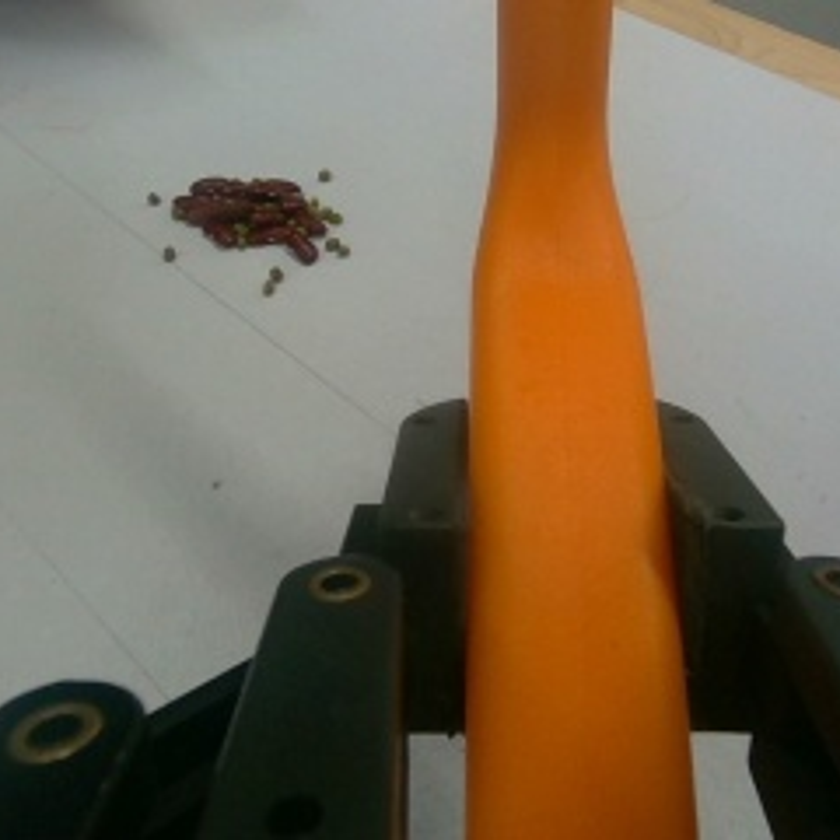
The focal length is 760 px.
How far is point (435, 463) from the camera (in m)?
0.091
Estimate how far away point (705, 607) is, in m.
0.078
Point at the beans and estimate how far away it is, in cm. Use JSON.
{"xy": [253, 211], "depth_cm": 28.9}
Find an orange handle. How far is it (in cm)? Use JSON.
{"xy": [561, 435], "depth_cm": 9.0}
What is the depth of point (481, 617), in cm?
8.0
